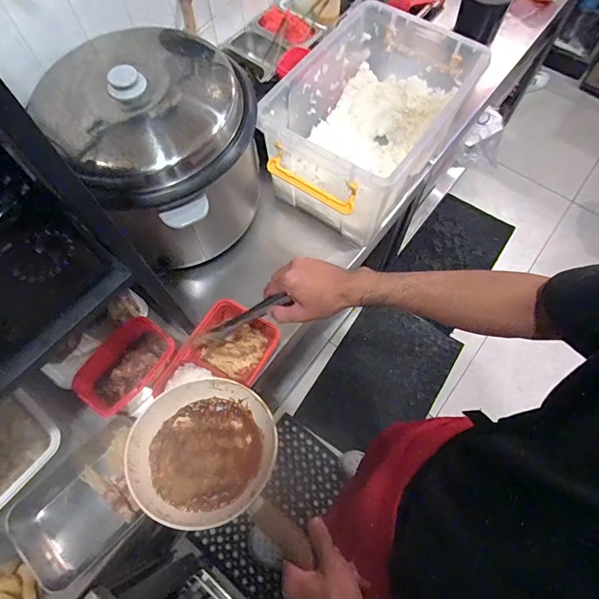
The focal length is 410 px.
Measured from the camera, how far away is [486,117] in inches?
54.24

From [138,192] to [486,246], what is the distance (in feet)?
5.51

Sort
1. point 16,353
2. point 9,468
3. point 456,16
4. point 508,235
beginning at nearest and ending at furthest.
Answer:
point 16,353 < point 9,468 < point 456,16 < point 508,235

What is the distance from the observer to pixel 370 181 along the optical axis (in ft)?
2.22

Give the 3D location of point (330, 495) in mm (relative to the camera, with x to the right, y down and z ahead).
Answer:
(110, 691, 1445)

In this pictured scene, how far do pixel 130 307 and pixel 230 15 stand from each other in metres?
0.80

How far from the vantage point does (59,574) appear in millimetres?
625

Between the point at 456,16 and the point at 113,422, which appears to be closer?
the point at 113,422

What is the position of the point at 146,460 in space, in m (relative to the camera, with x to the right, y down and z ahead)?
(-0.215, 0.226, 0.577)

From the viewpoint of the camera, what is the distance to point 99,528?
2.274 ft

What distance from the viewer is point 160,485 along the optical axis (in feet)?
1.87

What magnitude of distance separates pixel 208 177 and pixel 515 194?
1.66 meters

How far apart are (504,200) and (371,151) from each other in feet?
4.00

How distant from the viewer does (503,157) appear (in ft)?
7.84

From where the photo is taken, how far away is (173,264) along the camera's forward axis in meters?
0.81

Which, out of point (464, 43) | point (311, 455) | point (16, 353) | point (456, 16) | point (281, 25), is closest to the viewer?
point (16, 353)

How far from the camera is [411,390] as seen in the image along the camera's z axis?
1614 millimetres

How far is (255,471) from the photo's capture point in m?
0.59

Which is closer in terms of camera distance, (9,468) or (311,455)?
(9,468)

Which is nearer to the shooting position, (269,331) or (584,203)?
(269,331)

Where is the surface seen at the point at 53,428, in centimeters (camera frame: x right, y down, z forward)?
(-41.1, 21.5, 68.5)

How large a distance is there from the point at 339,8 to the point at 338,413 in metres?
1.31

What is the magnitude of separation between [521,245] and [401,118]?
3.996ft
